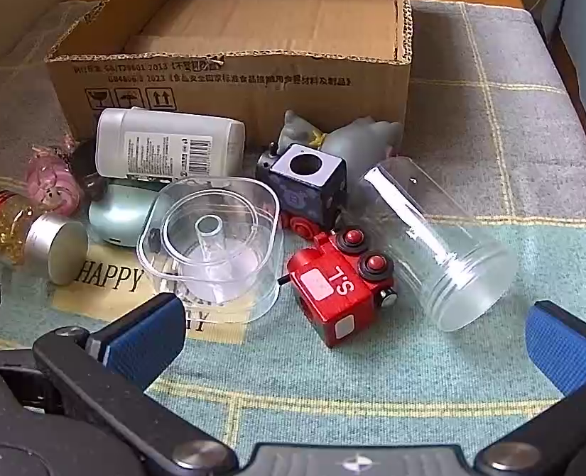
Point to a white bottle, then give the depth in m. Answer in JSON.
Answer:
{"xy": [169, 141], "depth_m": 0.302}

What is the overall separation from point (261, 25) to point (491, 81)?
218 millimetres

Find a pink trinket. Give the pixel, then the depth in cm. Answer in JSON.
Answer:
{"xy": [52, 181], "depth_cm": 32.9}

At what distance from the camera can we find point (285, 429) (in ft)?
0.810

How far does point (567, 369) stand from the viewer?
0.343ft

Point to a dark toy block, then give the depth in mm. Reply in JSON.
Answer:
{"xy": [307, 181], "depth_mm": 282}

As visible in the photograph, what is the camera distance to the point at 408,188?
0.281 m

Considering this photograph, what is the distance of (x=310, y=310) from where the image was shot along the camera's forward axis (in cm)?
26.4

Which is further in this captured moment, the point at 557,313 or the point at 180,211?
the point at 180,211

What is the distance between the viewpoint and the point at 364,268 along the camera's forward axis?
10.61 inches

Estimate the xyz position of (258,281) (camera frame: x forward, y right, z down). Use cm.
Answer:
(27.4, -1.8, 2.2)

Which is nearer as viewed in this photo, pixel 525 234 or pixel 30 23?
pixel 525 234

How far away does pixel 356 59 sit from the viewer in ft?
1.001

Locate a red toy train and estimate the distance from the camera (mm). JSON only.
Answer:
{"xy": [340, 281], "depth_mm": 267}

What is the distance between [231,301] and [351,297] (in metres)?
0.072

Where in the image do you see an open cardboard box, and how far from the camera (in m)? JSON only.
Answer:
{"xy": [232, 89], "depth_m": 0.334}

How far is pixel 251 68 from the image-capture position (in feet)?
1.046

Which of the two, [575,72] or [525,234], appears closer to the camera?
[525,234]

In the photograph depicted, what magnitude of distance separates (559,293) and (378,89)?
0.551 feet

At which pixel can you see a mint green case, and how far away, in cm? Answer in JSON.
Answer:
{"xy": [118, 214], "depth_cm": 31.4}

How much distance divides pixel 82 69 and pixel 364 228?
22.1cm

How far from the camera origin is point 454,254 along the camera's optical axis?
0.248 meters

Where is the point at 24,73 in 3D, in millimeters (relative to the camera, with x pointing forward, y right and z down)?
(461, -272, -154)
